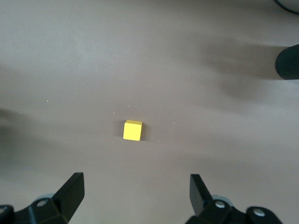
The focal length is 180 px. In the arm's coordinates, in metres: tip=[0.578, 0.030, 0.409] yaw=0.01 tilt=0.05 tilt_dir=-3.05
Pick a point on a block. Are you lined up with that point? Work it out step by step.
Block: at (131, 129)
Spot straight below the gripper: (153, 116)
Error right in the image ≈ -0.061 m
Error up in the image ≈ -0.035 m
Image right, in the arm's axes = (cos(yaw), sin(yaw)) = (cos(0.01), sin(0.01)) = (1.000, 0.010)
Image up, in the arm's axes = (-sin(yaw), cos(yaw)) = (-0.010, 1.000)
Move = error right * image right + error up * image up = -0.061 * (1.000, 0.010) + (-0.035) * (-0.010, 1.000) = (-0.061, -0.036) m
Target = tip + move = (0.578, 0.030) + (-0.061, -0.036) = (0.517, -0.006) m
Distance to move = sqrt((-0.061)^2 + (-0.036)^2) = 0.071 m
Lined up (within 0.02 m)? 0.071 >= 0.02, so no
